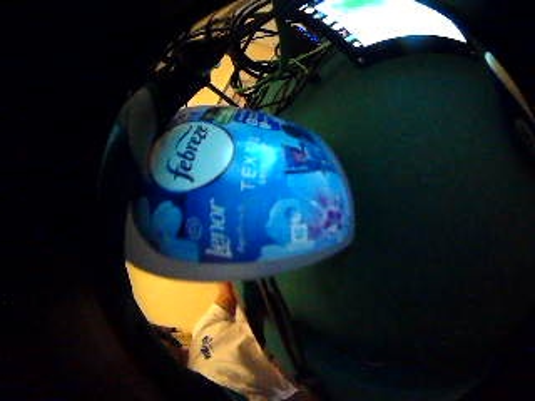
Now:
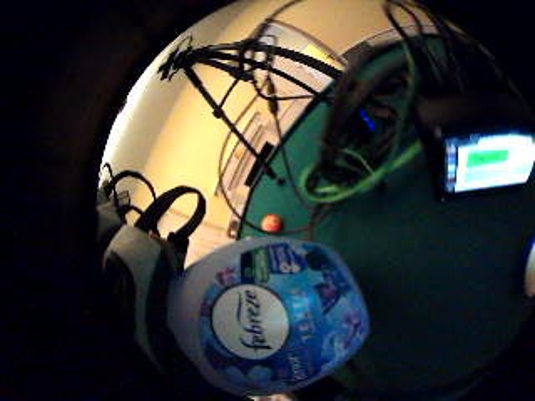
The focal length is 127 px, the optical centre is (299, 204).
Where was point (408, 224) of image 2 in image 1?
[334, 93]
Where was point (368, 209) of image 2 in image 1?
[306, 100]
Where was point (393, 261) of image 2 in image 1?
[323, 129]
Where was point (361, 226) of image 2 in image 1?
[301, 116]
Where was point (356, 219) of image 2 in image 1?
[298, 113]
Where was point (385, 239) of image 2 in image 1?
[316, 115]
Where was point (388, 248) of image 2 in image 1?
[319, 120]
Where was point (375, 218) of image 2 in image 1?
[310, 103]
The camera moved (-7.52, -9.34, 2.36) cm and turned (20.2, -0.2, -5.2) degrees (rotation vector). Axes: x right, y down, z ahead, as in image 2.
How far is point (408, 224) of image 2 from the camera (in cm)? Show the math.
Match in image 1: (334, 93)
Lens distortion: too large to triangulate
Depth ~ 11.0 cm
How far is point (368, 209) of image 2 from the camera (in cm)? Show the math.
Match in image 1: (306, 100)
Lens distortion: too large to triangulate
Depth ~ 16.3 cm
